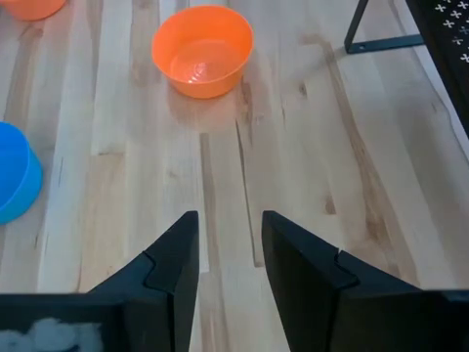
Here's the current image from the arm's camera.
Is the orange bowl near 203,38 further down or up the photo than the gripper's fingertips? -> up
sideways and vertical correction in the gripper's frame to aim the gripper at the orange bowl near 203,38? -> 1.6 cm left, 7.6 cm up
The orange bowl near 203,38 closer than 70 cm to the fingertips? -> yes
